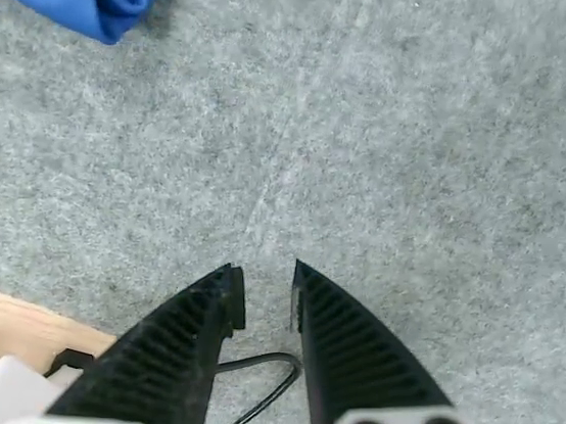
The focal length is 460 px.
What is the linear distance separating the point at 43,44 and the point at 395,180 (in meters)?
0.146

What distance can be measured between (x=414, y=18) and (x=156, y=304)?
0.524 ft

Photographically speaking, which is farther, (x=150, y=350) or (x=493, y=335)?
(x=493, y=335)

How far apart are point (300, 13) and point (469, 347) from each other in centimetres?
17.2

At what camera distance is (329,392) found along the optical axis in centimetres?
8.6

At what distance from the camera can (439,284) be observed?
8.45 inches

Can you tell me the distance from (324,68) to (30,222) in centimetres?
13.6

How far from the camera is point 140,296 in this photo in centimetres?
20.8

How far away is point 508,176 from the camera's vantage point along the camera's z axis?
198 mm

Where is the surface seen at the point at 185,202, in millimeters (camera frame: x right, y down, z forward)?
(-41, -4, 194)

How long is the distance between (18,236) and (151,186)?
61mm

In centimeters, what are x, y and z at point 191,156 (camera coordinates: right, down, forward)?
(-3.7, -2.2, 18.7)

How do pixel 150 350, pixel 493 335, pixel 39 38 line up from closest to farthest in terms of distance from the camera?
pixel 150 350 < pixel 39 38 < pixel 493 335

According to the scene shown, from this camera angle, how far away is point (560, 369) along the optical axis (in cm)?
23.7

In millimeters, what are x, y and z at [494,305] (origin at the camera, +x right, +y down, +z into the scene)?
(99, 44, 221)

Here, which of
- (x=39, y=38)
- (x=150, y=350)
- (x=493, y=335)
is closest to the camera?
(x=150, y=350)

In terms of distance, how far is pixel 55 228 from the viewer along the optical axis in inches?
7.65

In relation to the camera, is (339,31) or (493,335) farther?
(493,335)

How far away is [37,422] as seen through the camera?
7.6cm

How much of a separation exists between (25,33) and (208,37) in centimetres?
6.6

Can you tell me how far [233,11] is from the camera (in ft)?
0.556

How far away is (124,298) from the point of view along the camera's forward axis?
20.8 cm

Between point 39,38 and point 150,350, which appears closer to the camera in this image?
point 150,350
